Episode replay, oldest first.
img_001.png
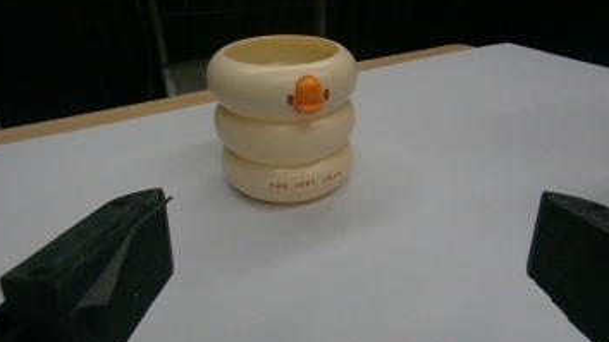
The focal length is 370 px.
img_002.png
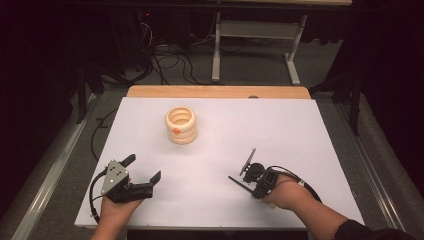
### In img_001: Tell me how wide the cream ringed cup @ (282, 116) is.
9.7 cm.

